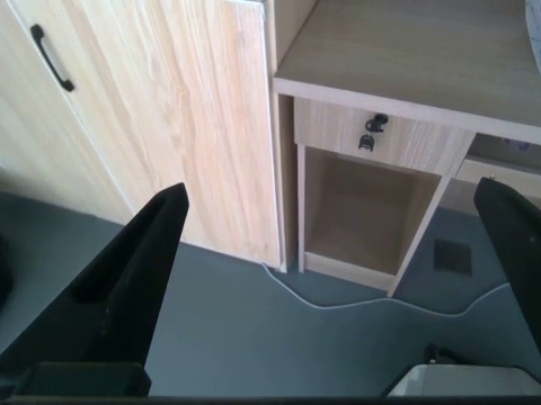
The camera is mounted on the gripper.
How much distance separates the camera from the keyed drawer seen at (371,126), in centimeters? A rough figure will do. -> 61
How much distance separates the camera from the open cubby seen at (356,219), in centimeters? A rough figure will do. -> 113
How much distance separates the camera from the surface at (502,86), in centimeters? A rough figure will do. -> 59
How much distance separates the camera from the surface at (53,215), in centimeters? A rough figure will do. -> 129
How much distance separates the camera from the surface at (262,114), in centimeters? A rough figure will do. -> 65
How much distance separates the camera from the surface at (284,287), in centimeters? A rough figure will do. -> 114
